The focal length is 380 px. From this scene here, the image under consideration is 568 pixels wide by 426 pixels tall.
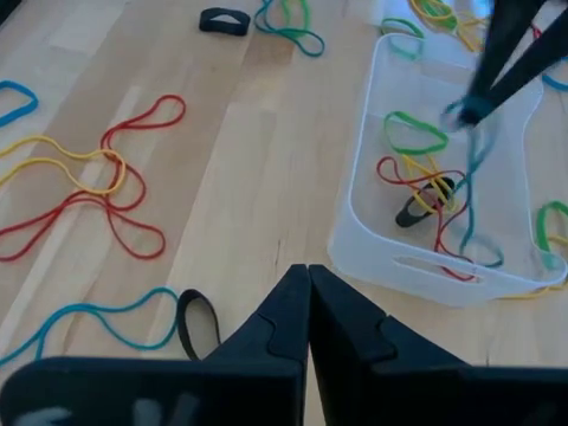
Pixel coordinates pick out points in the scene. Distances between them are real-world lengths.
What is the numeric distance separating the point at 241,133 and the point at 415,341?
304 mm

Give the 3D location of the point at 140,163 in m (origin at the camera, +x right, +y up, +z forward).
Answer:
(-0.120, 0.041, 0.313)

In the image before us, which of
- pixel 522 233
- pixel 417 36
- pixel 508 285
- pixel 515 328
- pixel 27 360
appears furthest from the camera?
pixel 417 36

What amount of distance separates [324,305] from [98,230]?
246 mm

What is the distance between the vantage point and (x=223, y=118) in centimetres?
35.2

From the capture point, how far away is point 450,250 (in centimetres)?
32.2

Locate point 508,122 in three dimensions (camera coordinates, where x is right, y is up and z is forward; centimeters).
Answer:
(23.4, 9.5, 41.4)

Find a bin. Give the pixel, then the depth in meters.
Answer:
(479,250), 0.328 meters

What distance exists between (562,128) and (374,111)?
210 millimetres

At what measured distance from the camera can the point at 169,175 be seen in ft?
1.027

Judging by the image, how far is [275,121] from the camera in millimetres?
361

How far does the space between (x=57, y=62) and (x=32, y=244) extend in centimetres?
19.1

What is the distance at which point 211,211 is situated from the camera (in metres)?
0.303

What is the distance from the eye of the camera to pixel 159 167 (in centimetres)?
31.5

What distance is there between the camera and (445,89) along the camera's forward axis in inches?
16.68

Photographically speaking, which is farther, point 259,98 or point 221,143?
point 259,98

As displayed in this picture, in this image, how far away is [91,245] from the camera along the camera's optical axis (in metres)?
0.273

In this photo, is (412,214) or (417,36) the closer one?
(412,214)
